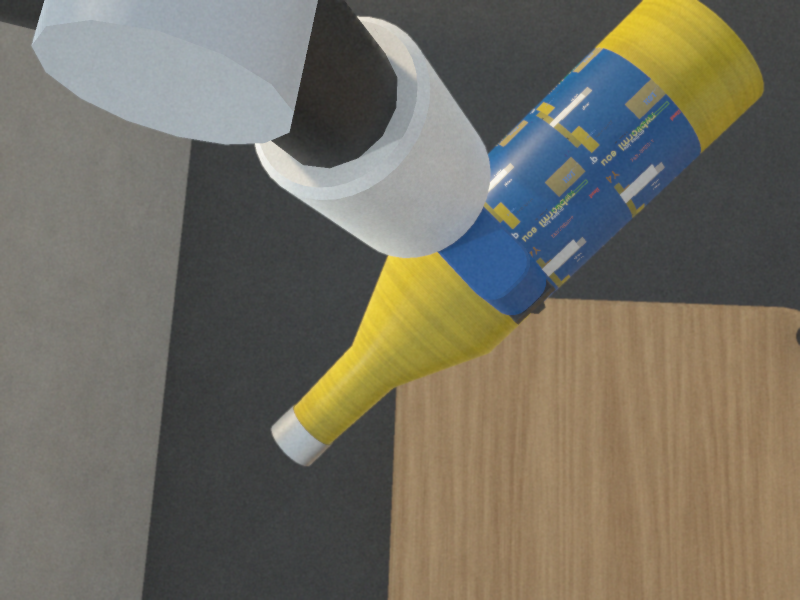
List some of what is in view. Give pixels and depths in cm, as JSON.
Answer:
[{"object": "bottle", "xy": [547, 201], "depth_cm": 36.8}]

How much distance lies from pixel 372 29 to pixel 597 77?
0.166m

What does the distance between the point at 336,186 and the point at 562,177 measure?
16.4 centimetres

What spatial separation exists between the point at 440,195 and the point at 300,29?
10.3cm

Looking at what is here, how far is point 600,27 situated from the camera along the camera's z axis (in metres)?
1.316

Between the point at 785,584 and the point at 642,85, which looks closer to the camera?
the point at 642,85

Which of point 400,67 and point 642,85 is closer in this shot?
point 400,67

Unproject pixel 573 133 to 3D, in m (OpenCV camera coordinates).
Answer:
(0.082, -0.079, 0.366)

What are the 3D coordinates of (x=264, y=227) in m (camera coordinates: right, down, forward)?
(-0.219, -0.117, 1.251)

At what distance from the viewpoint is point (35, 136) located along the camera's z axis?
29.73 inches

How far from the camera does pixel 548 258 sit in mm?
376

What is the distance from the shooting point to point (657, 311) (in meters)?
0.758

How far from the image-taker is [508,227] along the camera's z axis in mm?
371

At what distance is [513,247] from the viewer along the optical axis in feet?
0.955

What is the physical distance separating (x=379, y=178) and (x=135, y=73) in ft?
0.278

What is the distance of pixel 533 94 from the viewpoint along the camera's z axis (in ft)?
4.244

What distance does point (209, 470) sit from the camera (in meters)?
1.179

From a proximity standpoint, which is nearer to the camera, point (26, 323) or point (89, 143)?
point (26, 323)
